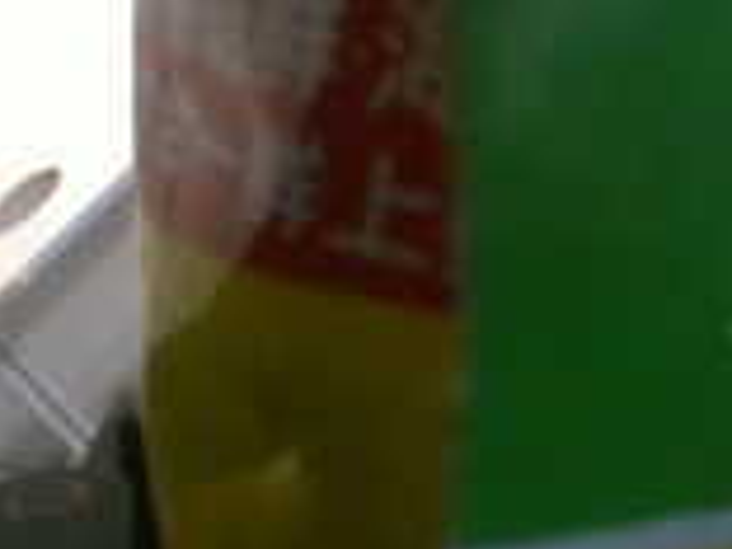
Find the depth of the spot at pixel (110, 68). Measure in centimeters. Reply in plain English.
Relative to the camera, the spot at pixel (110, 68) sits at a depth of 53.2 centimeters.
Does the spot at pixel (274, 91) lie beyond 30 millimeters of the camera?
Yes
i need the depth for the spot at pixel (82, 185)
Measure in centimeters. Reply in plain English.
In this image, the depth of the spot at pixel (82, 185) is roughly 65.9 centimeters.
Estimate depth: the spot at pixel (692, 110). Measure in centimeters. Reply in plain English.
Relative to the camera, the spot at pixel (692, 110) sits at a depth of 4.9 centimeters.
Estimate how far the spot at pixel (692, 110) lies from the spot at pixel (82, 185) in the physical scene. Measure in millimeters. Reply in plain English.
distance from the spot at pixel (82, 185) to the spot at pixel (692, 110) is roughly 644 millimeters
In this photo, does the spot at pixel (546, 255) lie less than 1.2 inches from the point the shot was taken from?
No
